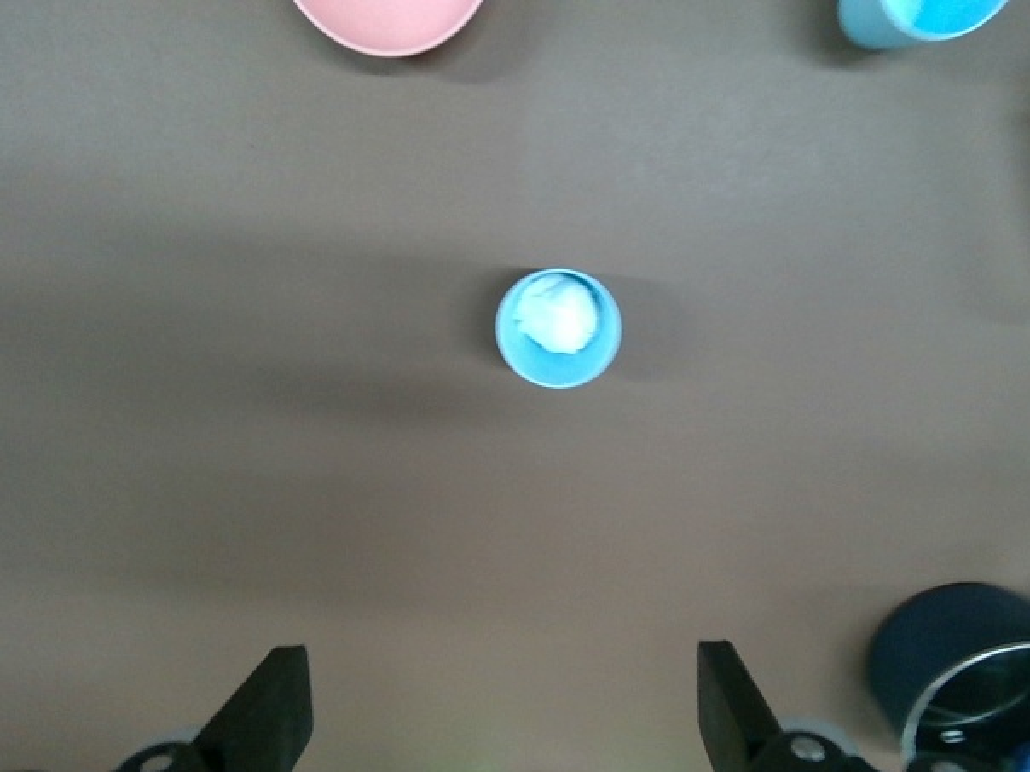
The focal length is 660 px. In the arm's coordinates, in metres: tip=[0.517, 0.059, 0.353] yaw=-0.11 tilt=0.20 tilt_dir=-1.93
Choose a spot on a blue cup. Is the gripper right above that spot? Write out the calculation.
Blue cup: at (555, 370)
Going straight down, the gripper lands at: (551, 356)
Offset right in the image ≈ 0.003 m
Offset up in the image ≈ -0.007 m
Image right, in the arm's axes = (cos(yaw), sin(yaw)) = (cos(-0.11), sin(-0.11)) = (0.994, -0.110)
Image up, in the arm's axes = (-sin(yaw), cos(yaw)) = (0.110, 0.994)
Move = offset right × image right + offset up × image up = 0.003 × (0.994, -0.110) + (-0.007) × (0.110, 0.994) = (0.002, -0.007) m
New position = tip + move = (0.517, 0.059) + (0.002, -0.007) = (0.519, 0.052) m
Length of the move = √(0.002² + (-0.007)²) = 0.007 m
Lined up (within 0.02 m)? 0.007 < 0.02, so yes
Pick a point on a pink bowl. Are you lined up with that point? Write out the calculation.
Pink bowl: at (369, 26)
Going straight down, the gripper lands at: (551, 356)
Offset right in the image ≈ -0.113 m
Offset up in the image ≈ 0.213 m
Image right, in the arm's axes = (cos(yaw), sin(yaw)) = (cos(-0.11), sin(-0.11)) = (0.994, -0.110)
Image up, in the arm's axes = (-sin(yaw), cos(yaw)) = (0.110, 0.994)
Move = offset right × image right + offset up × image up = -0.113 × (0.994, -0.110) + 0.213 × (0.110, 0.994) = (-0.089, 0.224) m
New position = tip + move = (0.517, 0.059) + (-0.089, 0.224) = (0.428, 0.283) m
Length of the move = √((-0.089)² + 0.224²) = 0.241 m
Lined up (within 0.02 m)? 0.241 ≥ 0.02, so no
